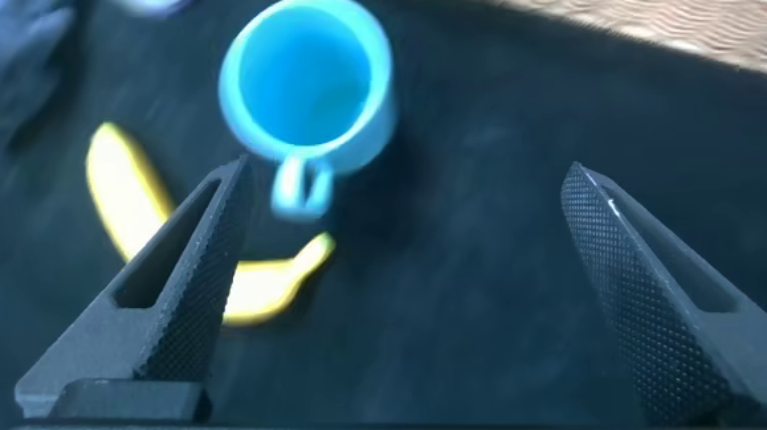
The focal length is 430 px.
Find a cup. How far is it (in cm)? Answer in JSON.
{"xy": [306, 94], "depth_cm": 28.3}
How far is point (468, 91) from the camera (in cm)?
28.4
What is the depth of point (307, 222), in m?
0.289
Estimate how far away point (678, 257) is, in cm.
8.6
